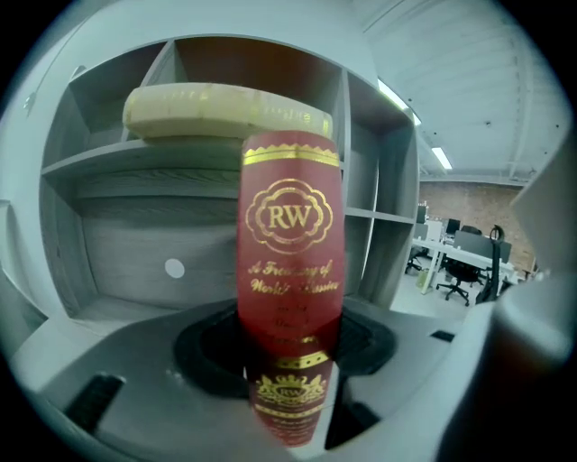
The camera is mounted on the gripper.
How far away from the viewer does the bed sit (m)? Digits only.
Not in this picture
